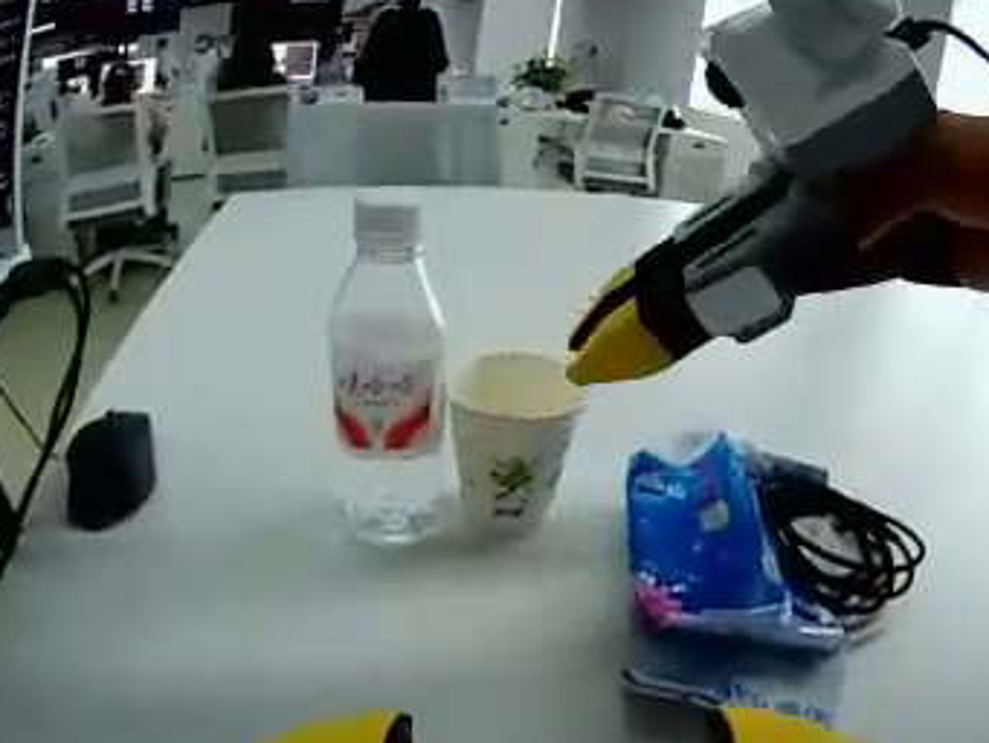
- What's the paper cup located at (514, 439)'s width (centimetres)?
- 5.7 centimetres
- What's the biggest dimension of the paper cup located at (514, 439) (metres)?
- 0.099 metres
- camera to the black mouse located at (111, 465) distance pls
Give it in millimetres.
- 286 millimetres
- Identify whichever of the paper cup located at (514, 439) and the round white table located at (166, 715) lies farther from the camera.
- the paper cup
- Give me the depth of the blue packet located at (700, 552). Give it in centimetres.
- 30.7 centimetres
